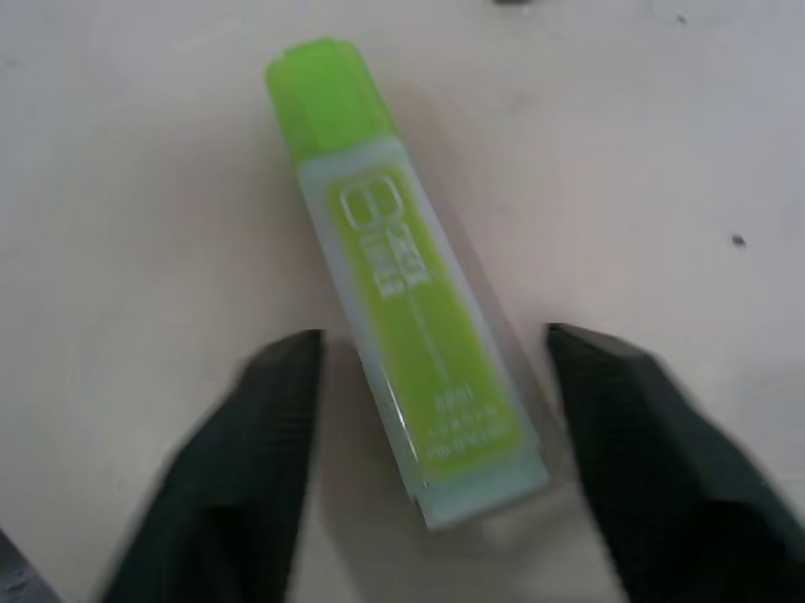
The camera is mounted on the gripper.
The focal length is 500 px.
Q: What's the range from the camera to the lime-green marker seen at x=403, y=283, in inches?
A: around 3.7 in
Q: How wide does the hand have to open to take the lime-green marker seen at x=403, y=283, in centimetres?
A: around 2.4 cm
